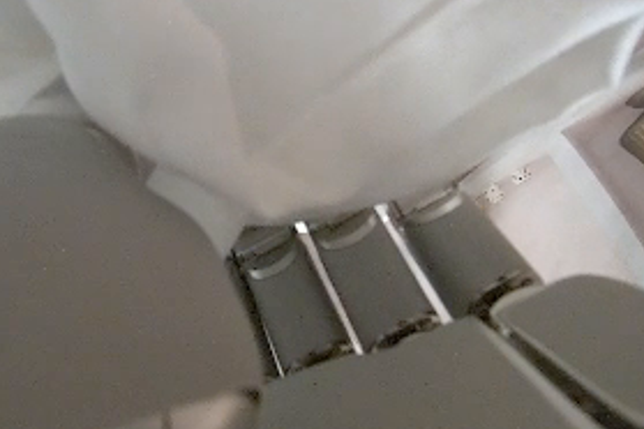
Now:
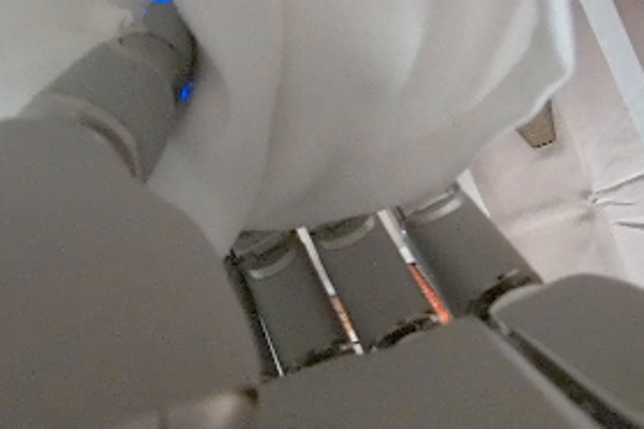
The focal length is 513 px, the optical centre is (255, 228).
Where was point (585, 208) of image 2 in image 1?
out of view
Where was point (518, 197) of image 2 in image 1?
out of view
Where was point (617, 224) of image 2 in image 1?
out of view
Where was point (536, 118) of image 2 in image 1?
out of view
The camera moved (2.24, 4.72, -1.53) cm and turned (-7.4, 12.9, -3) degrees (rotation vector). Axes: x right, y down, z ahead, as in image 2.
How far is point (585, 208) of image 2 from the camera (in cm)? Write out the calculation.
Same point in image 1: out of view, so can't triangulate
Depth by eye ≈ 45.5 cm
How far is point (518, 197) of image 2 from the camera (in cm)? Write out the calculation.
Same point in image 1: out of view, so can't triangulate
Depth by eye ≈ 48.6 cm
